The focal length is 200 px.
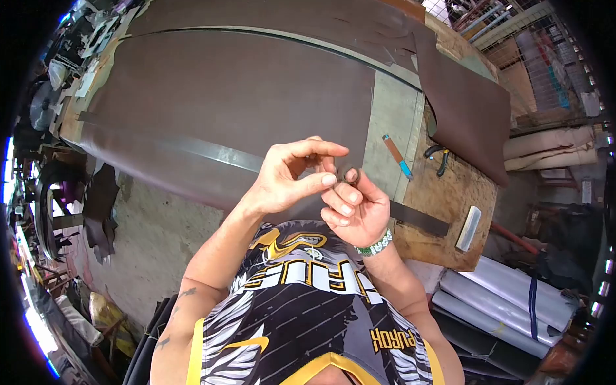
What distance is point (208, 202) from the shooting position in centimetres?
53.1

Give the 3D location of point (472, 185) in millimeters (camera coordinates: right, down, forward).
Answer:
(675, -38, 625)

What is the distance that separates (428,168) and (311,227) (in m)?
0.477

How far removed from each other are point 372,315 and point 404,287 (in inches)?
6.21

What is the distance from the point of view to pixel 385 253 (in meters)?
0.310

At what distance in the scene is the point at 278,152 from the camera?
0.241 metres

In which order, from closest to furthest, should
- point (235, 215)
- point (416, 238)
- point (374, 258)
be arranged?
point (235, 215) → point (374, 258) → point (416, 238)

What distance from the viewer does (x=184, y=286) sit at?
0.285 m

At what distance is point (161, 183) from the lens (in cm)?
52.0

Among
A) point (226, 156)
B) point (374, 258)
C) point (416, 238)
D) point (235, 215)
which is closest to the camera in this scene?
point (235, 215)

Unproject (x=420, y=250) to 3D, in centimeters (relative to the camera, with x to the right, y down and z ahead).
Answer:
(39.1, 20.0, 60.2)

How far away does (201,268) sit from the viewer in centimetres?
29.7

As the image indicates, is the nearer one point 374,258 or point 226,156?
point 374,258

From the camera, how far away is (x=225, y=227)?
0.931ft

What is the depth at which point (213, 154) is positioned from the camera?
1.699 feet

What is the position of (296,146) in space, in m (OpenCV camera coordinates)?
(-0.014, -0.055, 0.238)

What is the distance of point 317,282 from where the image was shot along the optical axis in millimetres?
242

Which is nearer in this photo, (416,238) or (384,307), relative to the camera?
(384,307)

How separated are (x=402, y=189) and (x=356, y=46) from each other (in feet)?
1.678

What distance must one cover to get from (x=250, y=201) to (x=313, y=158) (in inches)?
4.32

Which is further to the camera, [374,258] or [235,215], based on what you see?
[374,258]

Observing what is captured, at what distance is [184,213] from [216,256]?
1.273 metres

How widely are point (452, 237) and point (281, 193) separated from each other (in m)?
0.729
